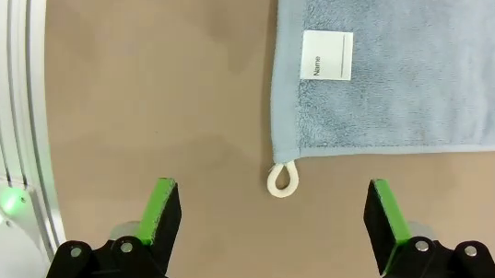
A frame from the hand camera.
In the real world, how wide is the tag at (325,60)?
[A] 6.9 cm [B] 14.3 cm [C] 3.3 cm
C

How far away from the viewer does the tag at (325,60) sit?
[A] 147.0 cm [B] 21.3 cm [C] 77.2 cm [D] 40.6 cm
B

